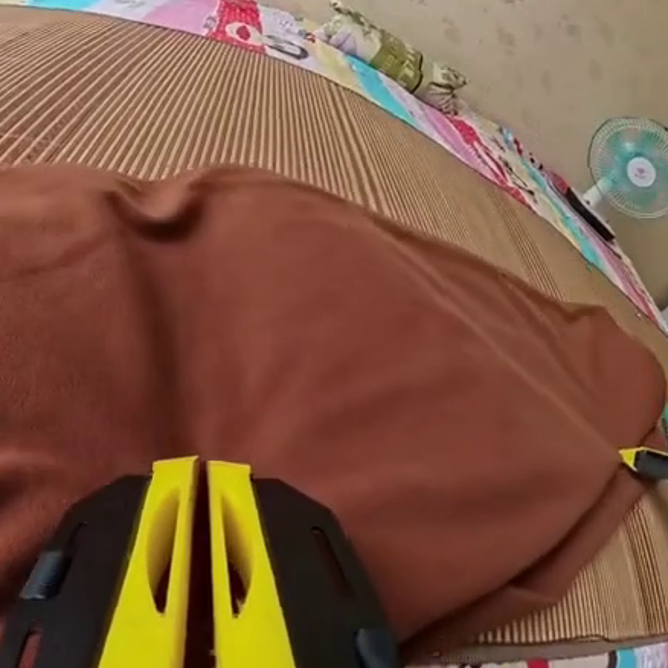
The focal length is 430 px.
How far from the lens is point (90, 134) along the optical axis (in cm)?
34.9

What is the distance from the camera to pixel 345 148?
23.32 inches

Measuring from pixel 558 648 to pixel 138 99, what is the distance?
0.645 meters

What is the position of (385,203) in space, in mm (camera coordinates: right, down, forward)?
(65, -157, 528)

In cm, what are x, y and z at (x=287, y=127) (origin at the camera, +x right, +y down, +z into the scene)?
(-4.5, -27.1, 54.8)

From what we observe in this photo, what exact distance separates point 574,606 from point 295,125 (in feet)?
1.962

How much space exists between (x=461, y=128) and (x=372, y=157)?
36.37 inches

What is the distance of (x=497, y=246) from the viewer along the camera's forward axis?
0.704m

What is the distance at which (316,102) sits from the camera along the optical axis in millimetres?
688

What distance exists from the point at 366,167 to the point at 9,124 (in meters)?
0.422

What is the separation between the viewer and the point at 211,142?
429 mm

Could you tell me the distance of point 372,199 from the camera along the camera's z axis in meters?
0.518

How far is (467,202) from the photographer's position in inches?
29.92

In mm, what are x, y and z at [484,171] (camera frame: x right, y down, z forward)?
(394, -426, 1095)

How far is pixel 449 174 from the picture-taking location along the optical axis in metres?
0.811

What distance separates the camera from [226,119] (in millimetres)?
486
